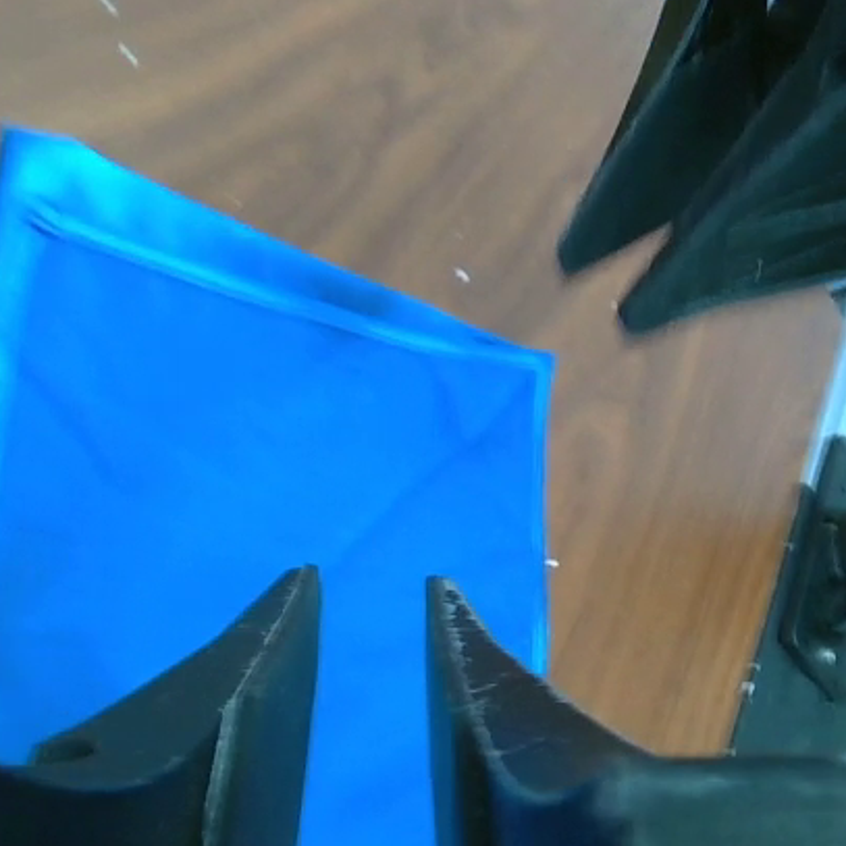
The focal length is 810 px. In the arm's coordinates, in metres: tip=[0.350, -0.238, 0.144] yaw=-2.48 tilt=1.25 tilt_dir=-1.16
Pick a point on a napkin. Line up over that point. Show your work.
Napkin: pixel (235, 491)
Spot straight below the gripper: (133, 644)
Gap right in the image ≈ 0.030 m
Gap up in the image ≈ 0.054 m
Image right, in the arm's axes = (cos(yaw), sin(yaw)) = (cos(-2.48), sin(-2.48)) = (-0.789, -0.614)
Image up, in the arm's axes = (-sin(yaw), cos(yaw)) = (0.614, -0.789)
Move = gap right × image right + gap up × image up = 0.030 × (-0.789, -0.614) + 0.054 × (0.614, -0.789) = (0.009, -0.061) m
New position = tip + move = (0.350, -0.238) + (0.009, -0.061) = (0.359, -0.299) m
Distance to move = √(0.009² + (-0.061)²) = 0.062 m
Already lined up (within 0.02 m)? 0.062 ≥ 0.02, so no
